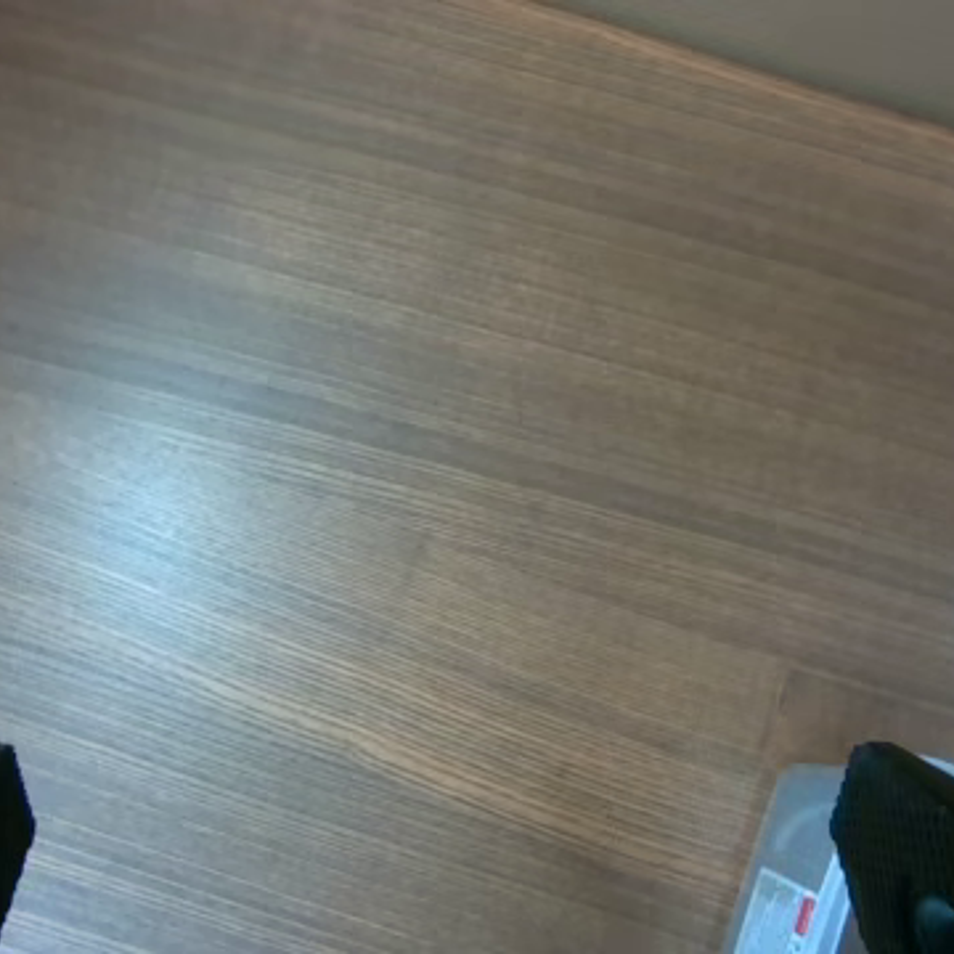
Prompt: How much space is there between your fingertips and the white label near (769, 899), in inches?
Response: 12.3 in.

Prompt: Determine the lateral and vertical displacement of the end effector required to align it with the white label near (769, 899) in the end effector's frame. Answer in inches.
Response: 5.3 in to the right / 9.1 in down.

